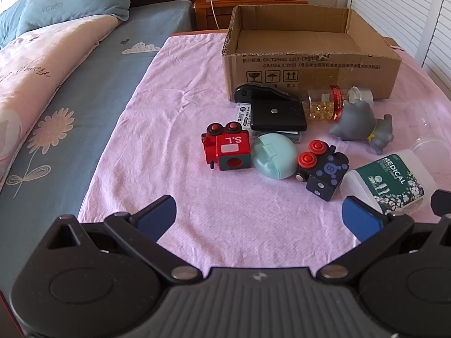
Straight-line distance, the red toy car @ (227,147) to the pink cloth @ (240,218): 7.5 centimeters.
The red toy car @ (227,147) is roughly 5.1 centimeters across.
In camera coordinates, the pink cloth @ (240,218) has a depth of 23.8 centimeters.
The distance from the camera to the red toy car @ (227,147) is 26.6 centimeters.
